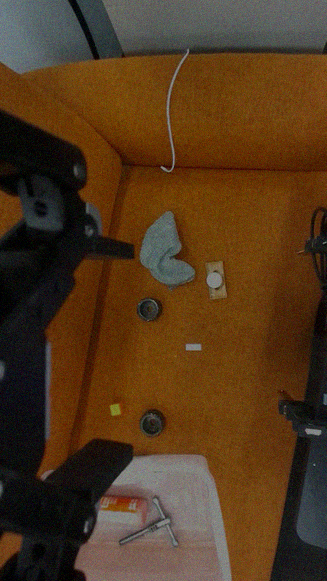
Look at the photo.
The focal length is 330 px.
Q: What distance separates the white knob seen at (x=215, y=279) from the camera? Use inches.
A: 32.1
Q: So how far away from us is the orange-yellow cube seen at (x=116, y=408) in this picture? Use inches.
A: 32.8
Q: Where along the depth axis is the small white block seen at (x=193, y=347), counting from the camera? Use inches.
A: 32.6
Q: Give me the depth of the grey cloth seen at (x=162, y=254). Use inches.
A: 31.3
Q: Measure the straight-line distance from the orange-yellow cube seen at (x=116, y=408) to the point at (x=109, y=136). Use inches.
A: 26.6
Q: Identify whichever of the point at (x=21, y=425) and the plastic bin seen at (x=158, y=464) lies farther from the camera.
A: plastic bin seen at (x=158, y=464)
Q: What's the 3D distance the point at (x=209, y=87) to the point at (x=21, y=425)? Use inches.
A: 31.4
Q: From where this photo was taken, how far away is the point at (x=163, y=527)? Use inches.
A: 31.2
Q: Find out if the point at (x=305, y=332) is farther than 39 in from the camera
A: no
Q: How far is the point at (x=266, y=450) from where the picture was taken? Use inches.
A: 30.6
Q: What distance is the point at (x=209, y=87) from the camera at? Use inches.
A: 28.2
